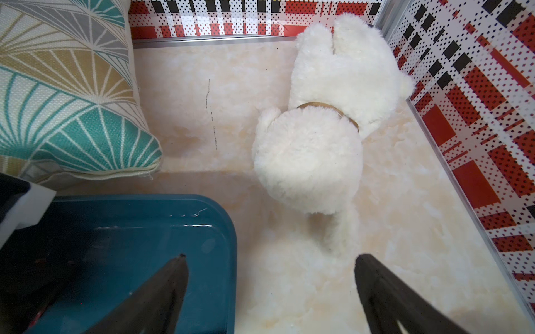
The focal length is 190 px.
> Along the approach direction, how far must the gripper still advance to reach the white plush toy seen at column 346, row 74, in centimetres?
17 cm
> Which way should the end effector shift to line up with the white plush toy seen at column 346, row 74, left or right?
right
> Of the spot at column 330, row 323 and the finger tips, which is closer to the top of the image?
the finger tips
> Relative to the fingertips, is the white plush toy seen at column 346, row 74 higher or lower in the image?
higher
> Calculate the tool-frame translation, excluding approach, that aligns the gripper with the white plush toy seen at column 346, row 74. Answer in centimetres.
right: 9 cm and up: 8 cm
